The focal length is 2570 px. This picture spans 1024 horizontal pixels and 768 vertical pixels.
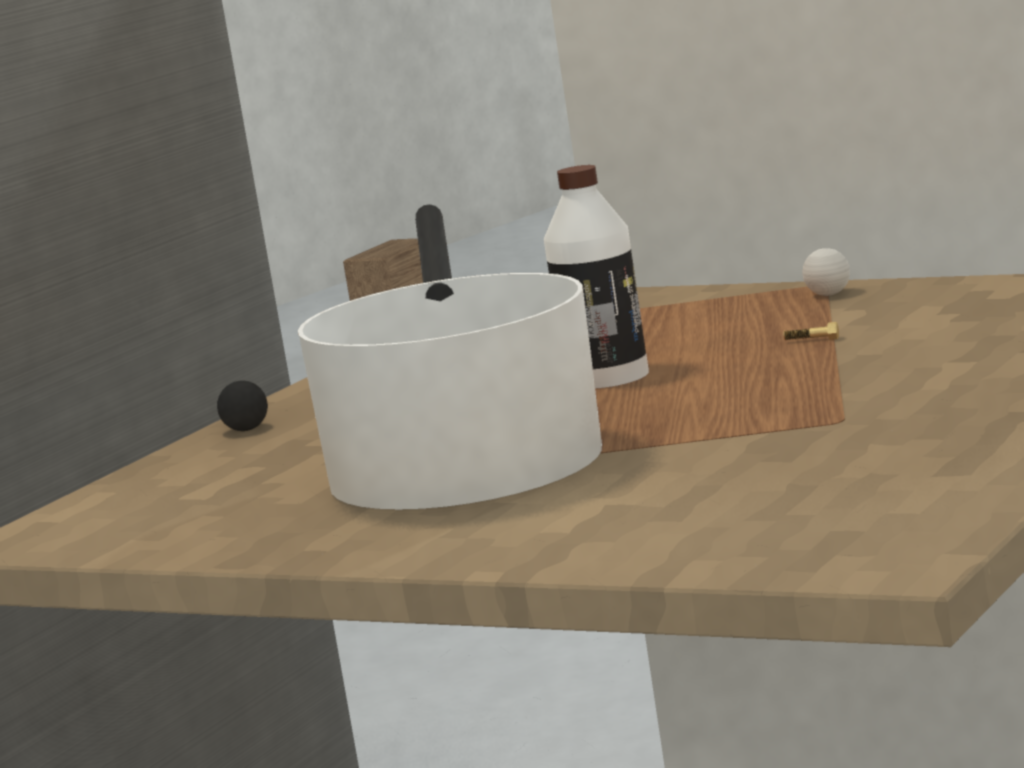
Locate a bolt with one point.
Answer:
[814,332]

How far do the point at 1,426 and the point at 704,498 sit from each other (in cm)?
79.1

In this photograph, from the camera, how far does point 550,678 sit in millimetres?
3304

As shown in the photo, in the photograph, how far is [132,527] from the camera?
179.4 cm

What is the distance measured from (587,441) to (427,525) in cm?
14.4

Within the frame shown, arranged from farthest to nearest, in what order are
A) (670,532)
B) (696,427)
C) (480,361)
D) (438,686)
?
(438,686), (696,427), (480,361), (670,532)

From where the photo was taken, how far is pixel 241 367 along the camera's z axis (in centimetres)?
249.8

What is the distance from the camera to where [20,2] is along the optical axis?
7.325 ft

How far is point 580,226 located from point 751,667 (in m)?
0.840

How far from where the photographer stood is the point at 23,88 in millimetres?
2235

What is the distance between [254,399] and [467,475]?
0.336 metres

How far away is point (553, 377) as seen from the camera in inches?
68.09

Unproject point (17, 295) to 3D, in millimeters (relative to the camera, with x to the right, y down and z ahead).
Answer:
(-428, -77, 2225)

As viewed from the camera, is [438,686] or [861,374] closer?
[861,374]

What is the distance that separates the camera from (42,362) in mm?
2252

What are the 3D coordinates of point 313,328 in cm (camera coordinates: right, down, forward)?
(-14.0, -3.9, 181.9)

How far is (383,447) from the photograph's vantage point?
5.650 ft

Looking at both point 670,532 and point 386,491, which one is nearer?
point 670,532
